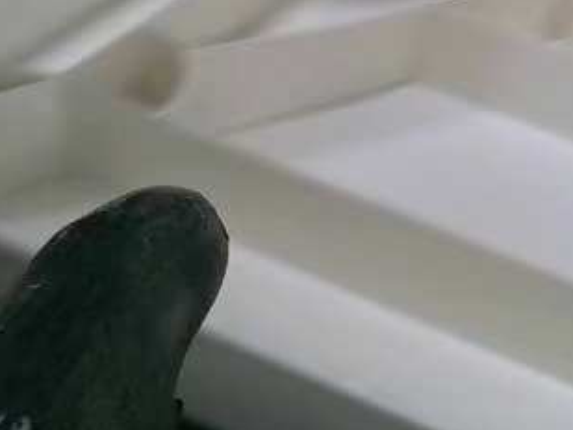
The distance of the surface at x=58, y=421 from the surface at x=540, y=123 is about 18.2 cm.
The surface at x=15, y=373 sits 6.6 cm from the camera.
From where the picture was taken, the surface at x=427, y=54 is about 21.7 cm away.
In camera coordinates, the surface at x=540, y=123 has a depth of 21.5 cm.
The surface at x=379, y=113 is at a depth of 20.4 cm.
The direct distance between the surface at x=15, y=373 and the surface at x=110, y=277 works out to 1.3 cm.
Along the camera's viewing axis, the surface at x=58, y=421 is 6.6 cm out.
